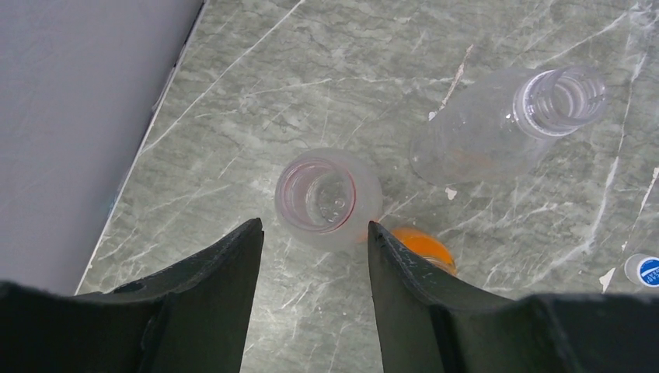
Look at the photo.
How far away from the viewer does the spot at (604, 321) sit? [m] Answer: Looks like 0.032 m.
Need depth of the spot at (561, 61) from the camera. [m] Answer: The spot at (561, 61) sits about 0.346 m away.
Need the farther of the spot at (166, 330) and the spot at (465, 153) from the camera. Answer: The spot at (465, 153) is deeper.
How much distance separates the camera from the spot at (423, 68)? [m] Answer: 0.353 m.
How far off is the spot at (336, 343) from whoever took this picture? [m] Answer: Depth: 0.350 m.
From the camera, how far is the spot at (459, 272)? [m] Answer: About 0.346 m from the camera.
